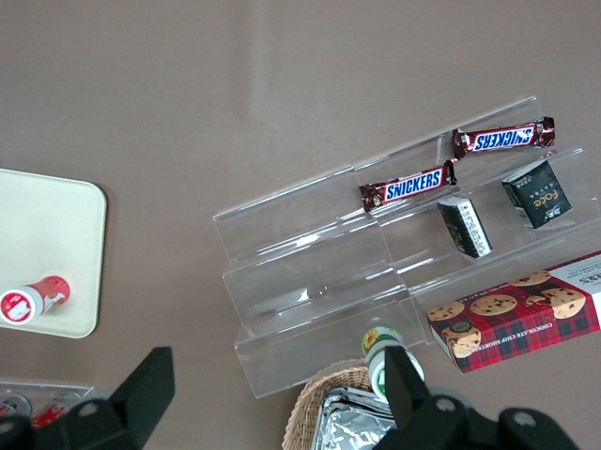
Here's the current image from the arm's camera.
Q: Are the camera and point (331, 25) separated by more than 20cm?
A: Yes.
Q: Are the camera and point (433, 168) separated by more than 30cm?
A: Yes.
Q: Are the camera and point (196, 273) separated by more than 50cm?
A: Yes.
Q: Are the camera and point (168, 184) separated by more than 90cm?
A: No.
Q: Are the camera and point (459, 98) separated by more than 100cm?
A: No.
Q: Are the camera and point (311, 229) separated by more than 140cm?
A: No.
